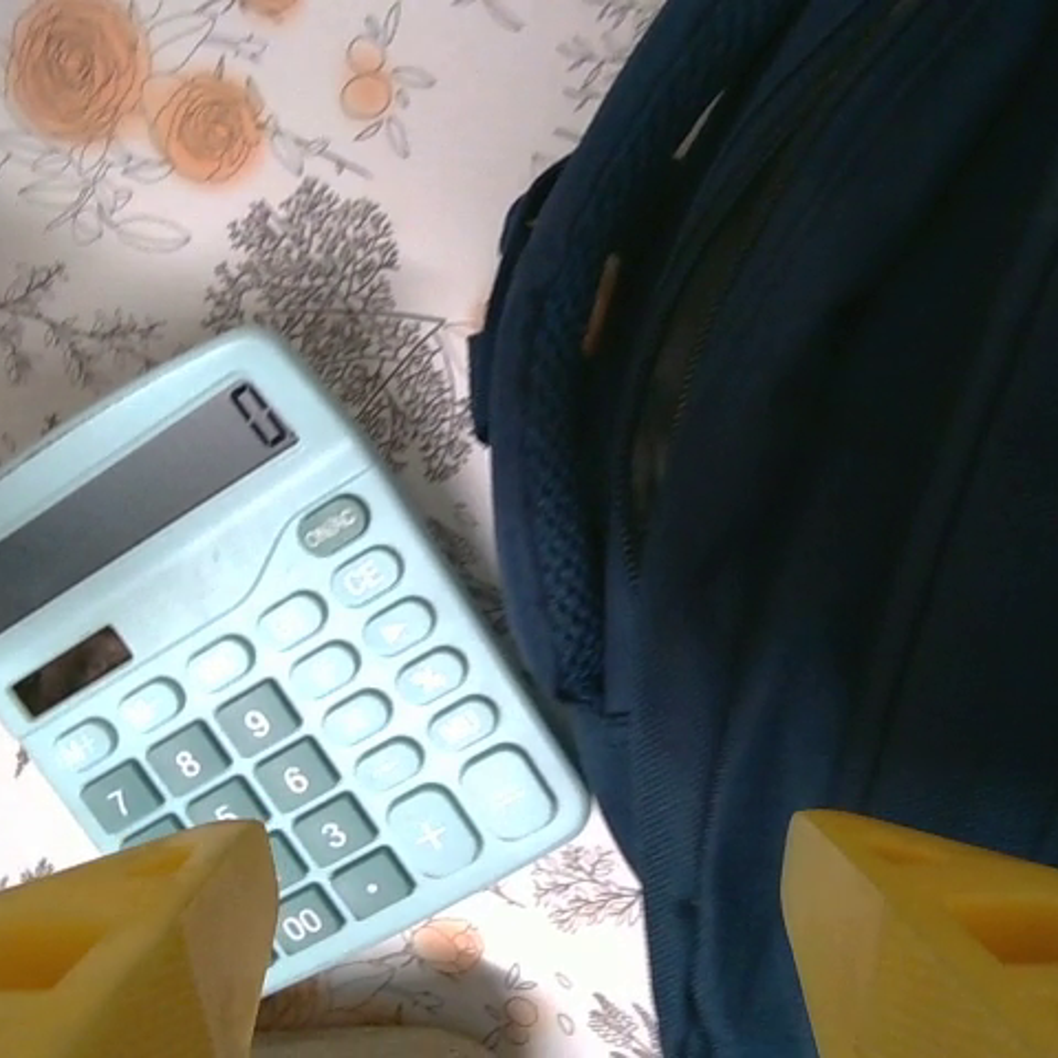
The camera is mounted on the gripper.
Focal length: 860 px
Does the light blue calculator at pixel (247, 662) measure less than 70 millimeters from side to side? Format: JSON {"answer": false}
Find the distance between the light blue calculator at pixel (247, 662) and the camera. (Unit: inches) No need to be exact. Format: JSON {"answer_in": 8}
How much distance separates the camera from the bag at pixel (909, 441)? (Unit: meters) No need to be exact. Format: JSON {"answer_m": 0.14}
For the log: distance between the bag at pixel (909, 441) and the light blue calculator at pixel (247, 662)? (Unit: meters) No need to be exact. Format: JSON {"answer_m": 0.15}
